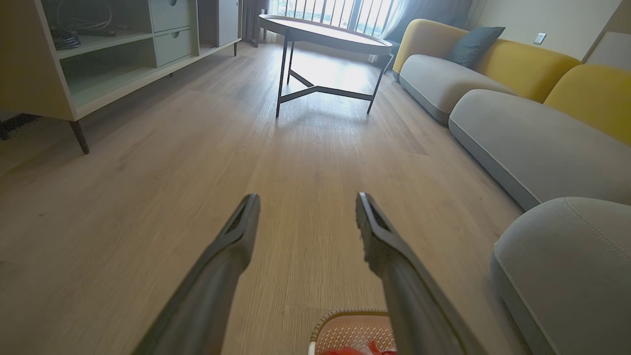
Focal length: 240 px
> Need to know the nearer one: point (123, 298) or point (62, 126).
A. point (62, 126)
B. point (123, 298)
B
> How far does the camera sit from point (192, 51)?
A. 2.550m
B. 1.415m
C. 0.785m
B
> Does point (511, 279) sit beyond the 0.3m mark from the camera?
A. Yes
B. No
A
> Is the gap between the camera and point (265, 234) smaller than 0.55m?
A. No
B. Yes
A
> Give the 3D distance separating point (56, 277) and point (556, 28).
A. 3.101m
B. 0.697m
C. 1.470m
A
> Judging from the image, how far is point (511, 279) from point (62, 126)?
A. 2.786m
B. 1.635m
C. 0.959m
B
> Tell me the distance from the camera to point (56, 277).
A. 0.166m
B. 0.513m
C. 0.902m
D. 0.292m
B
